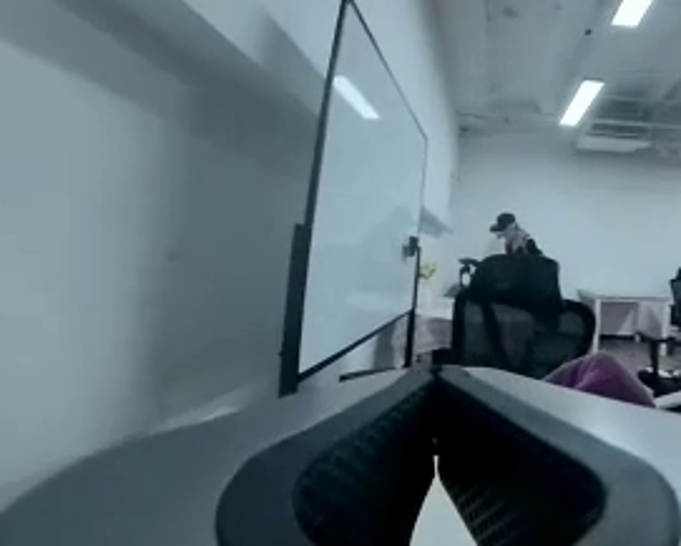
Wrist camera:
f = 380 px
Estimate the extra distance from the camera to the spot at pixel <285, 152> compared with the spot at pixel <245, 39>. (in cm) Return JSON.
Answer:
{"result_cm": 47.5}
How far do you reckon the spot at pixel <265, 235> is from the spot at pixel <649, 54> (cm)? Return JSON.
Answer:
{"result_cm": 390.9}
How far back from the spot at pixel <275, 132> is the spot at pixel <649, 54> along the optical axis (cm)? Return JSON.
Answer:
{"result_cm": 134.9}
